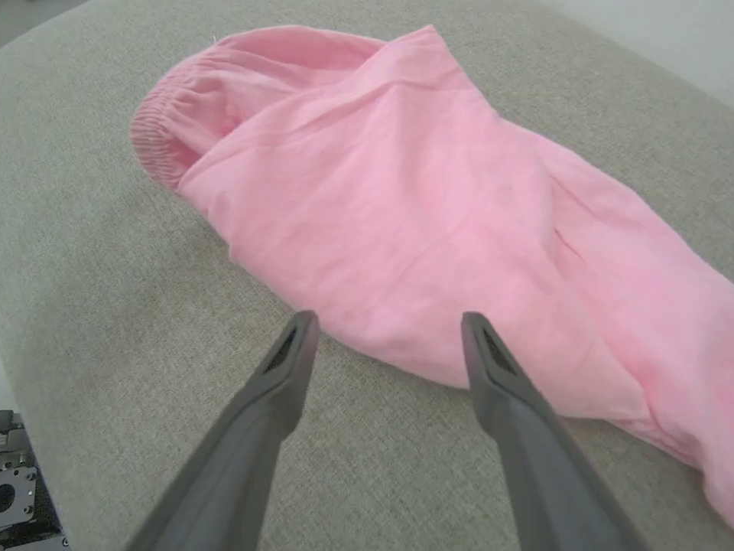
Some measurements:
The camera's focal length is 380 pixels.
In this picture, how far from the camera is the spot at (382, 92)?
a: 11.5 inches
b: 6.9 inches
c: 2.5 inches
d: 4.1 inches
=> b
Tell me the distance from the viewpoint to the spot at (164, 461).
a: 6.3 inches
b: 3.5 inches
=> a
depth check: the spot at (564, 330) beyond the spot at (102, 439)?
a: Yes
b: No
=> b
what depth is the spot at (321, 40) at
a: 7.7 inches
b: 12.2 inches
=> a
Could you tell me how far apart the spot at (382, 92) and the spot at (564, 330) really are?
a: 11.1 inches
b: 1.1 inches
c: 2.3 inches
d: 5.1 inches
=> d
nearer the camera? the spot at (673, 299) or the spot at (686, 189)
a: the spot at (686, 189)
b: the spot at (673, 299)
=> b
